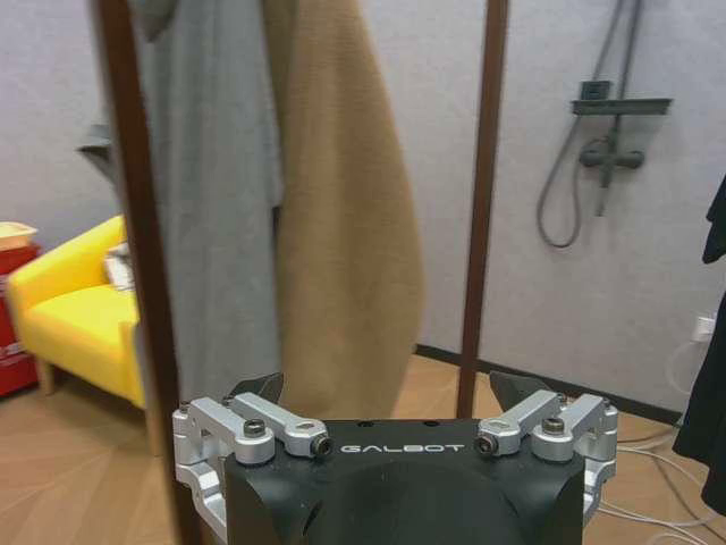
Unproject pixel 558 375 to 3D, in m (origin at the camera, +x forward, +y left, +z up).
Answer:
(1.811, -0.783, -0.395)

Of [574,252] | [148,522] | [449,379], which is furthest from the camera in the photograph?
[449,379]

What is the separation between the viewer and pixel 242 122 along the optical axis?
1.159 feet

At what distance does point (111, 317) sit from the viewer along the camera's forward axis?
1444 mm

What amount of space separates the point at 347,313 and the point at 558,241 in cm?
144.8

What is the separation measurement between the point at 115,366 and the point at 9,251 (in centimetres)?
68.2

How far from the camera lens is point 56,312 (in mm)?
1508

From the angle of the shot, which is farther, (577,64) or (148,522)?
(577,64)

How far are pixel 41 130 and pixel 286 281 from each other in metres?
1.976

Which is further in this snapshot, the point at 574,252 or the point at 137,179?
the point at 574,252

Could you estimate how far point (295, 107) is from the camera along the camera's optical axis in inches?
15.83

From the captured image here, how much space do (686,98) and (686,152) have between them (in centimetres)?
16.6

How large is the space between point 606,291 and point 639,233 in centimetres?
23.6

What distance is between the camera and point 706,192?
4.630ft

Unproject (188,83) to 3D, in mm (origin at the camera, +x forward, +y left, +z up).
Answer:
(430, 172, 189)

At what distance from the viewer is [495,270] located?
1825mm

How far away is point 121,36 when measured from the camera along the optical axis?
47.0cm

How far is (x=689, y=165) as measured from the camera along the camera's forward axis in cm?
142.4

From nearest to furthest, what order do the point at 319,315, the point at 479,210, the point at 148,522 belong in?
the point at 319,315 < the point at 479,210 < the point at 148,522

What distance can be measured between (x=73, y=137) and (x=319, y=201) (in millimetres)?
2011

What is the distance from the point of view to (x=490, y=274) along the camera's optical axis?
184.6 cm

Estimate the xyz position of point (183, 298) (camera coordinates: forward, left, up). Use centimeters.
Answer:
(49.0, 20.2, -2.2)

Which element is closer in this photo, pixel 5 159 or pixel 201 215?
pixel 201 215
